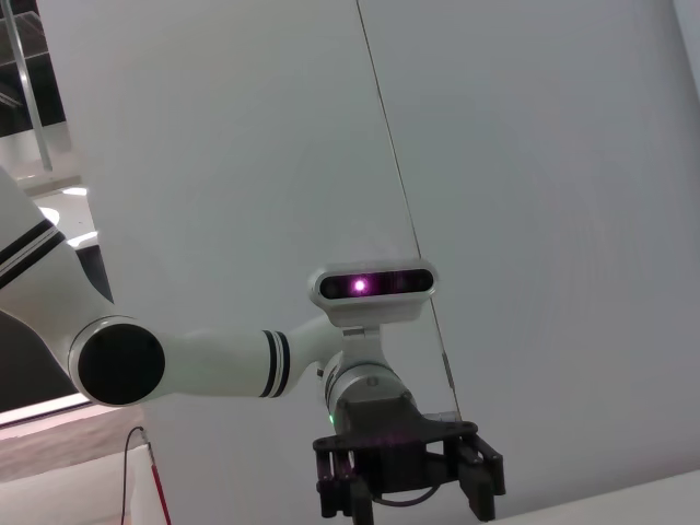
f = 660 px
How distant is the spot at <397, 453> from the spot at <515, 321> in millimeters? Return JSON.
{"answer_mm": 449}
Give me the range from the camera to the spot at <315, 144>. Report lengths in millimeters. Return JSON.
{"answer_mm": 813}
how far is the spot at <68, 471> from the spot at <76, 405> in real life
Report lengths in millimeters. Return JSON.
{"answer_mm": 1121}
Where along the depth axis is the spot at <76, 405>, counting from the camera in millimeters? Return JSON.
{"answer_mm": 4718}
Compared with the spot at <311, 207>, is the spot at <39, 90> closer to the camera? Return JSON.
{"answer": false}
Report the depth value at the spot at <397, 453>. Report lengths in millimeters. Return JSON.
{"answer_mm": 416}
